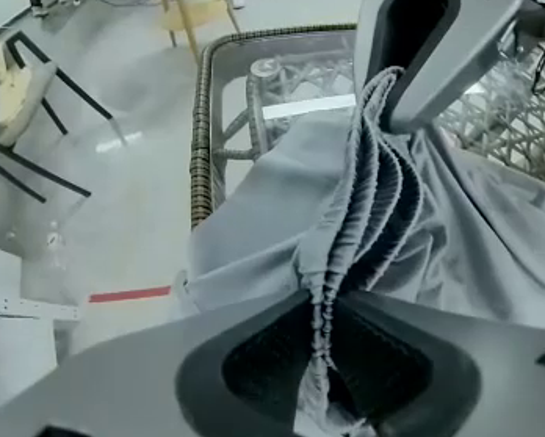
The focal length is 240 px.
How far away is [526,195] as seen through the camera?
132 mm

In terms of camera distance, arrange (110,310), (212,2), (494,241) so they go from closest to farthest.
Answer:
(494,241), (110,310), (212,2)

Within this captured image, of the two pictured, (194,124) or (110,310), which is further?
(110,310)

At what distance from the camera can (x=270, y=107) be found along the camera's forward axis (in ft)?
0.670

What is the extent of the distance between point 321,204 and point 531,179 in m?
0.193

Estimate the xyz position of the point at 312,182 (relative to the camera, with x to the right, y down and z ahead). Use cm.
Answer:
(2.7, -2.4, 15.9)

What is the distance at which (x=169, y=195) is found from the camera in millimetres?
951

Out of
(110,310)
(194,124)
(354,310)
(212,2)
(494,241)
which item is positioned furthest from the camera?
(212,2)

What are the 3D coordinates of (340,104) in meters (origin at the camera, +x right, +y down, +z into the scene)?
(0.064, -0.109, 0.202)

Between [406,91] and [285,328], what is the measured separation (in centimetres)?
12.5

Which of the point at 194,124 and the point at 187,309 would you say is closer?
the point at 187,309

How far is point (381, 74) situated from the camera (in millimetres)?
109

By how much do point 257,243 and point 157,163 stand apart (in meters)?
1.030

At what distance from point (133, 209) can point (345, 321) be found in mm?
1051

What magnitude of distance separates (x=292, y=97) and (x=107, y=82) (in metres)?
1.701

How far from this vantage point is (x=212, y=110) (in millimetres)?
204

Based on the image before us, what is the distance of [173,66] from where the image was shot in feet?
4.064

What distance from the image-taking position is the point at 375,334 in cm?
7.4

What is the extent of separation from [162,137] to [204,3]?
81.3 cm

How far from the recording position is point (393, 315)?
0.250 feet

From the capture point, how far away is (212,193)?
6.85 inches

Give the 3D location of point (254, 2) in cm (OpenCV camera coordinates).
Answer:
(-22.4, -178.4, 149.9)
